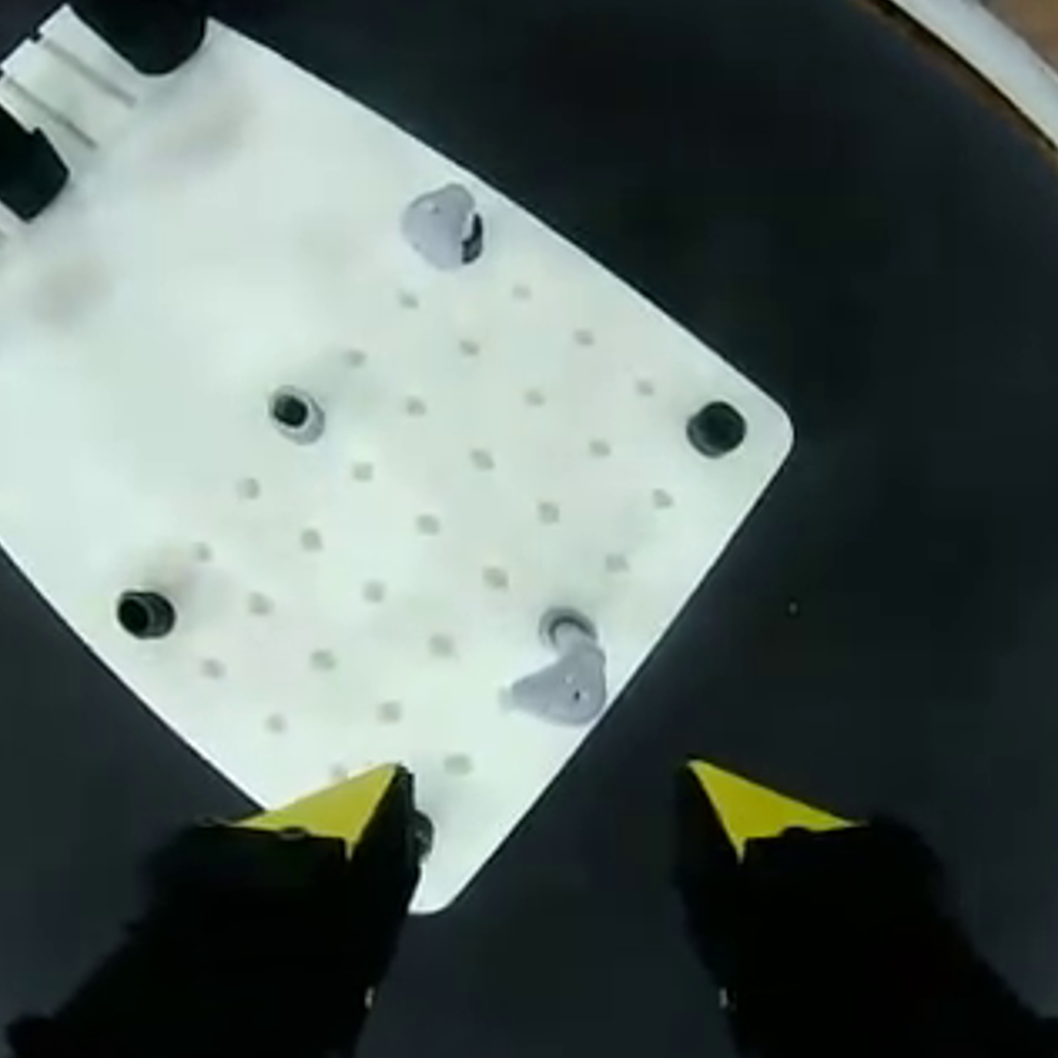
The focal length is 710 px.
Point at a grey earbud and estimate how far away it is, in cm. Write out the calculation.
Pixel: (557, 671)
Edge pixels: (543, 720), (594, 633)
Apparent span = √((594 - 543)² + (720 - 633)²) = 101 px
Physical span ≈ 2.0 cm
Distance = focal length · physical span / apparent span = 710 · 2.0 / 101 = 14.1 cm
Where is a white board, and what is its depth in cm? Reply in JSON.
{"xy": [450, 426], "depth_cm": 16.5}
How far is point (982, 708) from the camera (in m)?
0.186
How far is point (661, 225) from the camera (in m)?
0.185
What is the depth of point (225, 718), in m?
0.150
